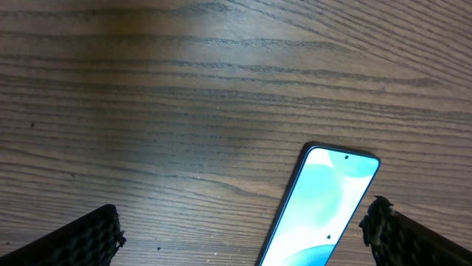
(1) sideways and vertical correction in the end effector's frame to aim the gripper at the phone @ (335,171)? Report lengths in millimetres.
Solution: right: 85 mm and down: 46 mm
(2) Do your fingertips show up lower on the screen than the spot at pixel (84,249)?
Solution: no
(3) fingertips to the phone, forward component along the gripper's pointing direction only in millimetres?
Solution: approx. 99 mm
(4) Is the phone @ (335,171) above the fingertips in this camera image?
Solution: yes
